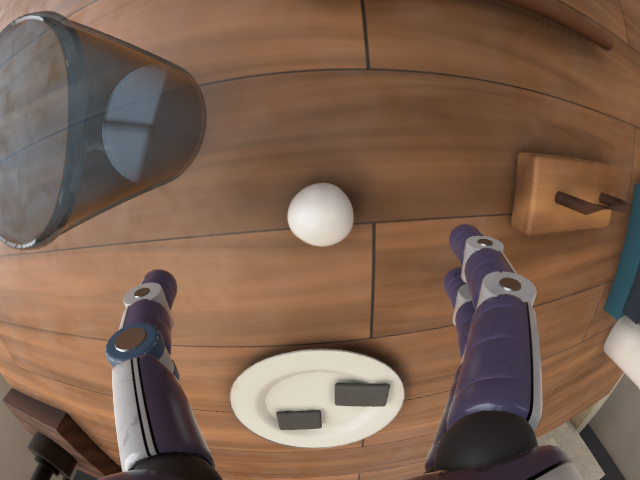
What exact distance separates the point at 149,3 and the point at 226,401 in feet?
1.16

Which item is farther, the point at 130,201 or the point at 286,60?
the point at 130,201

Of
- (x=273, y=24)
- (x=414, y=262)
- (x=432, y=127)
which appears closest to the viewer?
(x=273, y=24)

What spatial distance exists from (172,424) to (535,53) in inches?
11.43

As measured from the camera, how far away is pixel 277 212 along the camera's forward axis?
0.18 meters

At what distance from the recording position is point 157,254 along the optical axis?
0.612ft

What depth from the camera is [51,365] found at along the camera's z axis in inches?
9.31

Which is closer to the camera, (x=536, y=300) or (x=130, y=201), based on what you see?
(x=130, y=201)

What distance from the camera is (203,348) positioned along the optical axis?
22.0cm

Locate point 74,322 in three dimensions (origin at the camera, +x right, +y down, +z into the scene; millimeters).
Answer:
(-258, 87, 209)

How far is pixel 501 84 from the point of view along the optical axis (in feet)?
0.50

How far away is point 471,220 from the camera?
0.19m

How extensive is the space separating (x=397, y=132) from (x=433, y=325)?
0.16 m

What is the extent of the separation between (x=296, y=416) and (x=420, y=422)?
6.24 inches

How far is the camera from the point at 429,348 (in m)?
0.23

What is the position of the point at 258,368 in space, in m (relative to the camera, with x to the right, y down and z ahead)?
(-0.051, 0.107, 0.214)

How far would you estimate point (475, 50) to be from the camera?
0.472 ft

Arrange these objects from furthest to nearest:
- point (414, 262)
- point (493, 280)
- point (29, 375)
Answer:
1. point (29, 375)
2. point (414, 262)
3. point (493, 280)

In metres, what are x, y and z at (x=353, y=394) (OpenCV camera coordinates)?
(0.031, 0.141, 0.230)

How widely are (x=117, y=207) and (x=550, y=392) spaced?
607 millimetres

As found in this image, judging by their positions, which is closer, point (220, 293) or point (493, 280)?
point (493, 280)

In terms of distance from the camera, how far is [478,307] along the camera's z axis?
0.226 feet

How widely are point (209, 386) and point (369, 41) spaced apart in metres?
0.32
